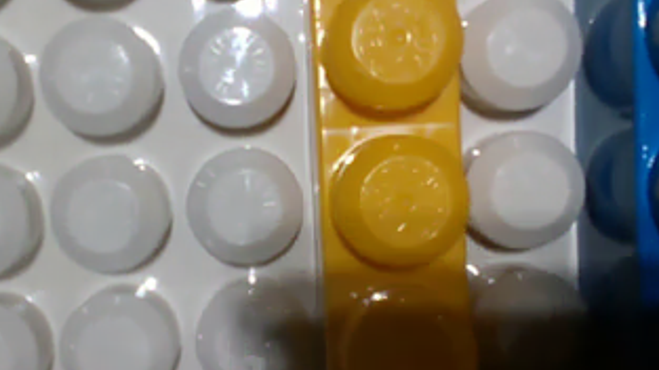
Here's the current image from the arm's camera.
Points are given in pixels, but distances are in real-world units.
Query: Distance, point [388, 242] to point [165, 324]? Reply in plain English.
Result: The estimated distance from point [165, 324] to point [388, 242] is 60 mm.
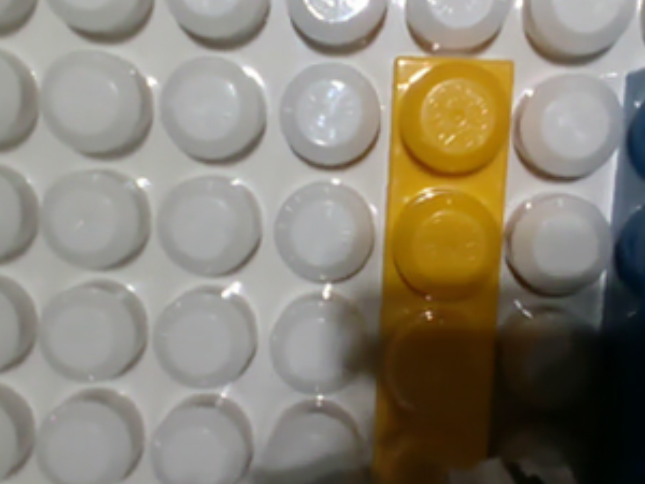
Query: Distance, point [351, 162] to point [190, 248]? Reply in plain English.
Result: The estimated distance from point [190, 248] to point [351, 162] is 51 mm.
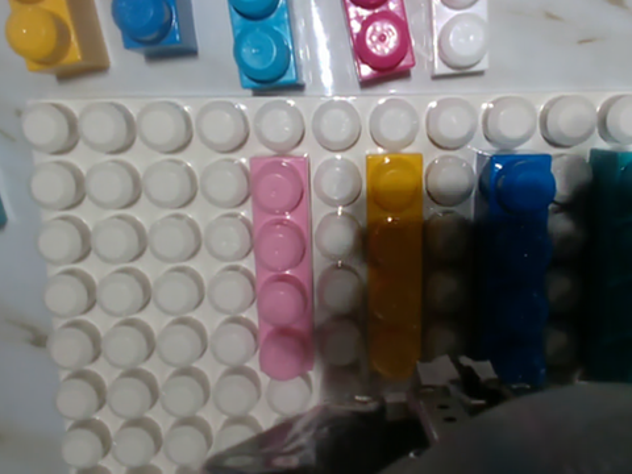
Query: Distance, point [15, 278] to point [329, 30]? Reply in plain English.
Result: The estimated distance from point [329, 30] to point [15, 278] is 253 mm.
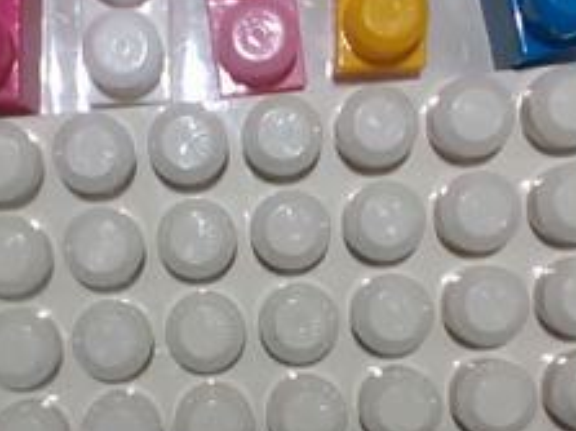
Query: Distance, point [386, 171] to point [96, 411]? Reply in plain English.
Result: The estimated distance from point [96, 411] to point [386, 171] is 128 mm.
